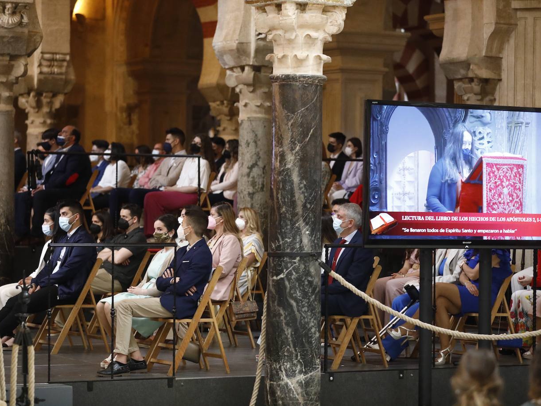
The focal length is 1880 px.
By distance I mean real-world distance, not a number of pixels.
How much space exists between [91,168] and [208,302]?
7186 mm

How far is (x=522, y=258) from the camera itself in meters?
15.6

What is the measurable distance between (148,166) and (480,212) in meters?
10.2

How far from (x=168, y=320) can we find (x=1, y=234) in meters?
5.48

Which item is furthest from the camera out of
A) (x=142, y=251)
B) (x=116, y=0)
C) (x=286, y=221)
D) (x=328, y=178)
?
(x=116, y=0)

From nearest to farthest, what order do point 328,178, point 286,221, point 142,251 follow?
point 286,221 < point 142,251 < point 328,178

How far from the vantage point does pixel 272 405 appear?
11.6 m

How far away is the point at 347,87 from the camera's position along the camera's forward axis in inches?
898

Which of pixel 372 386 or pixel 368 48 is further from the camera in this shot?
pixel 368 48

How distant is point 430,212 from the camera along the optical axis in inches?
456

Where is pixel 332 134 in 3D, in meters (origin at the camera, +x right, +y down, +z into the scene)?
(0.67, -0.74, 20.16)

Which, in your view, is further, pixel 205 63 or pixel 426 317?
pixel 205 63

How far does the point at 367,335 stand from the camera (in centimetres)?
1494

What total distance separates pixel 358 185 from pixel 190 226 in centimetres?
660

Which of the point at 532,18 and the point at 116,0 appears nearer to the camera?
the point at 532,18

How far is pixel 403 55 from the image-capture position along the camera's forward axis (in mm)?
32787

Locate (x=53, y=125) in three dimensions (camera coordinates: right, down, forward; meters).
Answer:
(-2.99, -1.07, 25.91)

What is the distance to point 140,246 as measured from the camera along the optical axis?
15.4 metres

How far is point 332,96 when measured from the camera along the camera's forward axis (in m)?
23.0

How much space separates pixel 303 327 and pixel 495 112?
1858 millimetres

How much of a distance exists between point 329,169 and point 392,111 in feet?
27.1

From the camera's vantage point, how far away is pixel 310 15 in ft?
38.1

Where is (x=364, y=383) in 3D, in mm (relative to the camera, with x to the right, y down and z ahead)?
(642, 1234, 12829)
